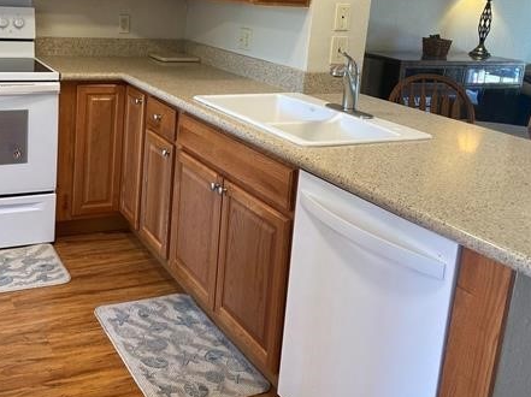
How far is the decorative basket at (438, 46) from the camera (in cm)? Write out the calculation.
Edge pixels: (421, 46), (451, 46)
True span ~ 20.8 cm
Apparent span = 451 - 421 = 30 px
Focal length ~ 650 px
Distance = focal length * true span / apparent span = 650 * 20.8 / 30 = 450.7 cm
